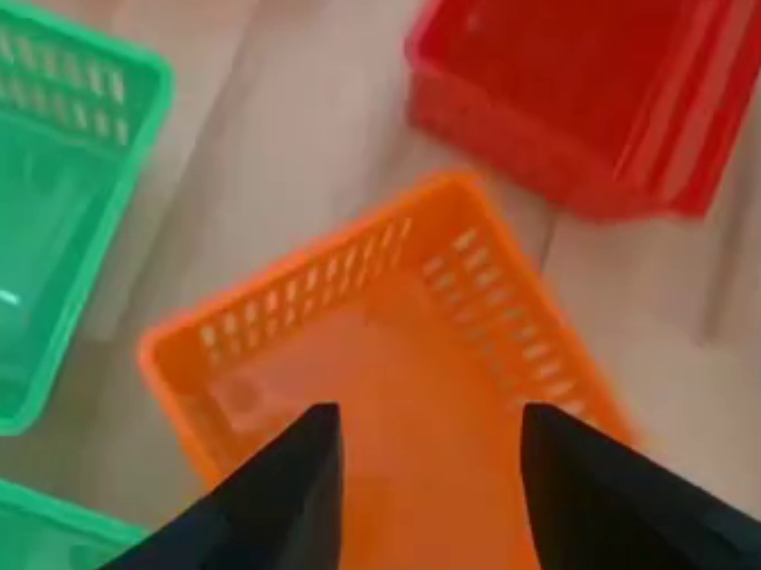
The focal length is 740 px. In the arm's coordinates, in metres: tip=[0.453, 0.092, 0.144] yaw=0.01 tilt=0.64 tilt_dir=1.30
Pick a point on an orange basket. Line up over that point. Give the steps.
Orange basket: at (389, 425)
Spot straight below the gripper: (318, 466)
Error right in the picture ≈ 0.025 m
Error up in the picture ≈ 0.015 m
Picture right, in the arm's axes = (cos(yaw), sin(yaw)) = (cos(0.01), sin(0.01)) = (1.000, 0.010)
Picture up, in the arm's axes = (-sin(yaw), cos(yaw)) = (-0.010, 1.000)
Move = error right × picture right + error up × picture up = 0.025 × (1.000, 0.010) + 0.015 × (-0.010, 1.000) = (0.025, 0.015) m
Target = tip + move = (0.453, 0.092) + (0.025, 0.015) = (0.478, 0.107) m
Distance to move = √(0.025² + 0.015²) = 0.029 m
Lined up before moving (within 0.02 m)? 0.029 ≥ 0.02, so no
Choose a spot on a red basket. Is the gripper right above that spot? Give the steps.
Red basket: at (605, 39)
Spot straight below the gripper: (318, 466)
Error right in the picture ≈ 0.119 m
Error up in the picture ≈ 0.180 m
Picture right, in the arm's axes = (cos(yaw), sin(yaw)) = (cos(0.01), sin(0.01)) = (1.000, 0.010)
Picture up, in the arm's axes = (-sin(yaw), cos(yaw)) = (-0.010, 1.000)
Move = error right × picture right + error up × picture up = 0.119 × (1.000, 0.010) + 0.180 × (-0.010, 1.000) = (0.117, 0.181) m
Target = tip + move = (0.453, 0.092) + (0.117, 0.181) = (0.570, 0.273) m
Distance to move = √(0.117² + 0.181²) = 0.216 m
Lined up (within 0.02 m)? 0.216 ≥ 0.02, so no
